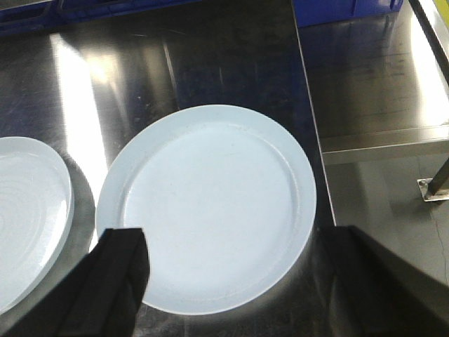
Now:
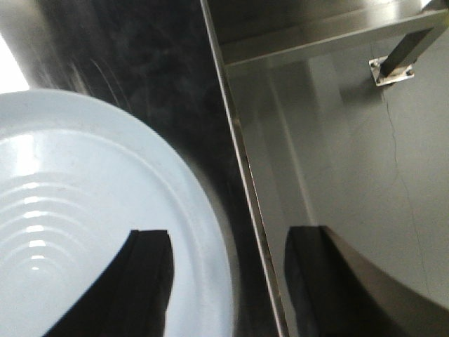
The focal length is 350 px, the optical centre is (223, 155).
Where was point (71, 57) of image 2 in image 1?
[236, 99]
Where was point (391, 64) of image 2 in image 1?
[437, 183]
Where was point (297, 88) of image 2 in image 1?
[350, 196]
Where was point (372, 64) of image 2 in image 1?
[420, 183]
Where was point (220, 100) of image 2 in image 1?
[313, 123]
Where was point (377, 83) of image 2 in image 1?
[425, 200]
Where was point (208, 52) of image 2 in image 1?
[308, 102]
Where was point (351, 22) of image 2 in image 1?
[398, 136]
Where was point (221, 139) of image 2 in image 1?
[312, 140]
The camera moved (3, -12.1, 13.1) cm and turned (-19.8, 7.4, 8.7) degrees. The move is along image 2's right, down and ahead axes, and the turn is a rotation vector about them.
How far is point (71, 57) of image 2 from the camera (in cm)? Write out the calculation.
In image 1: (236, 99)
Lens distortion: small
With the camera's turn undone = (236, 99) rotated by (19.8, -7.4, -8.7) degrees = (169, -36)
Parallax in x = 169 - 71 = 98 px
Pixels from centre = 169 - 223 = -54 px
Depth = (focal length · move right - pixels from centre · move ahead) / parallax = (350 · 3 - (-54) · 13.1) / 98 = (1050 - (-707.4)) / 98 = 1757.4 / 98 = 17.9 cm
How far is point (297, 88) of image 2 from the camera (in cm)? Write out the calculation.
In image 1: (350, 196)
Lens distortion: small
With the camera's turn undone = (350, 196) rotated by (19.8, -7.4, -8.7) degrees = (299, 58)
Parallax in y = 58 - 88 = -30 px
Pixels from centre = 58 - 155 = -97 px
Depth = (focal length · move down - pixels from centre · move ahead) / parallax = (350 · (-12.1) - (-97) · 13.1) / (-30) = (-4235 - (-1270.7)) / (-30) = -2964.3 / (-30) = 98.8 cm
